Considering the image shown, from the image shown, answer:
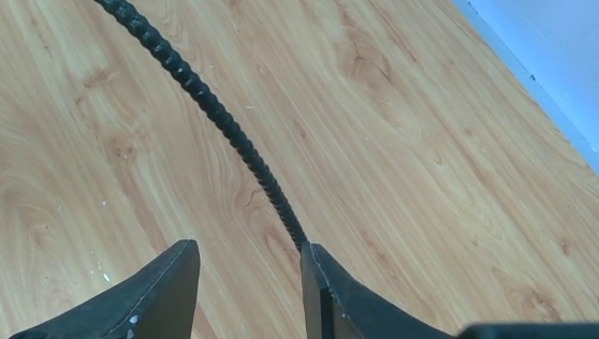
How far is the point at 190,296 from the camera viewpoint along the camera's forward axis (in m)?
0.126

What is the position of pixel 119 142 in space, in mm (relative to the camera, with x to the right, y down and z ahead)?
(-178, -27, 446)

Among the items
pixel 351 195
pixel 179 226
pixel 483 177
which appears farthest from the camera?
pixel 483 177

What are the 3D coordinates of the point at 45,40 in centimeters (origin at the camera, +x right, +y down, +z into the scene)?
(-27.2, -13.8, 48.1)

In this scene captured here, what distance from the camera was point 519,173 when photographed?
501 mm

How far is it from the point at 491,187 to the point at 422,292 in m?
0.140

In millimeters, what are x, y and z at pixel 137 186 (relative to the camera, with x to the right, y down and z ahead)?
(-154, 16, 430)

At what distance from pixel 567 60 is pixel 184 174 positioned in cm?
43.3

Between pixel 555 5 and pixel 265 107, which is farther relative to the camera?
pixel 555 5

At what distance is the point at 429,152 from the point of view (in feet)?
1.623

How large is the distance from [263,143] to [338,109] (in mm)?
91

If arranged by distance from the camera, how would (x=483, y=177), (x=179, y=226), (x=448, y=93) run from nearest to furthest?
(x=179, y=226)
(x=483, y=177)
(x=448, y=93)

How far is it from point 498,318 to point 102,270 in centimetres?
36.4

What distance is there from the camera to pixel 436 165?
0.490m

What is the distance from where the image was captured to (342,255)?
0.433 metres

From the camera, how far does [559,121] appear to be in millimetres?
551

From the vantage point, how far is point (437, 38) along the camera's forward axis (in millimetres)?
563

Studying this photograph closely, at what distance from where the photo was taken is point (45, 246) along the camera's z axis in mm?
392

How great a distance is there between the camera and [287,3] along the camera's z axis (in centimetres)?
55.1

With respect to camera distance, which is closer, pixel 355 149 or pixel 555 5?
pixel 355 149

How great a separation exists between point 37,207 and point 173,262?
1.170 feet

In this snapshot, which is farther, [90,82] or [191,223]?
[90,82]

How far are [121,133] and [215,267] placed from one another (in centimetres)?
16.5
